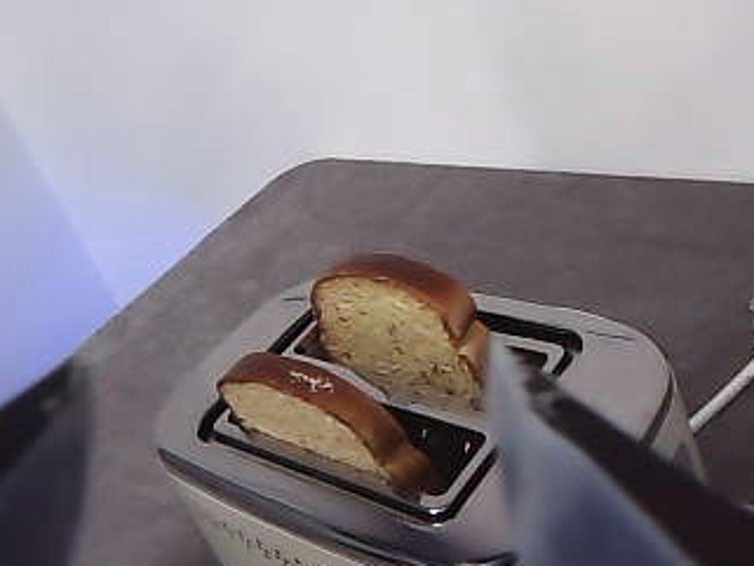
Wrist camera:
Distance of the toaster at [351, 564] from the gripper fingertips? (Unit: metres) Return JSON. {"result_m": 0.333}
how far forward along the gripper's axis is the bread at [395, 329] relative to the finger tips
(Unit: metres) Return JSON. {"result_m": 0.338}
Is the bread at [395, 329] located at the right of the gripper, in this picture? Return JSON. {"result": true}
